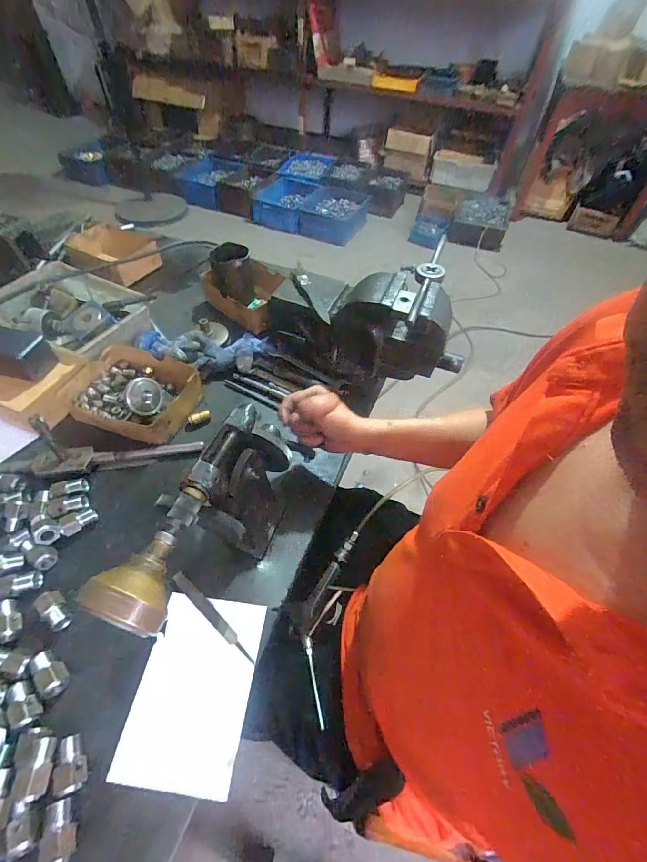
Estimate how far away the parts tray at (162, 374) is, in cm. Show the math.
Edge pixels: (76, 376), (194, 411)
Real size ≈ 18.9 cm
Size in the image = √((194 − 76)² + (411 − 376)²) = 123 px
Focal length ≈ 360 px
Distance = focal length × real size ÷ size in the image = 360 × 18.9 ÷ 123 = 55.3 cm
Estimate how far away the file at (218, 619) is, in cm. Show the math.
Edge pixels: (174, 575), (254, 660)
Real size ≈ 13.0 cm
Size in the image = √((254 − 174)² + (660 − 575)²) = 117 px
Distance = focal length × real size ÷ size in the image = 360 × 13.0 ÷ 117 = 40.0 cm
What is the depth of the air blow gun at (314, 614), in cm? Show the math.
Edge pixels: (360, 527), (321, 730)
Real size ≈ 31.2 cm
Size in the image = √((360 − 321)² + (730 − 527)²) = 207 px
Distance = focal length × real size ÷ size in the image = 360 × 31.2 ÷ 207 = 54.3 cm
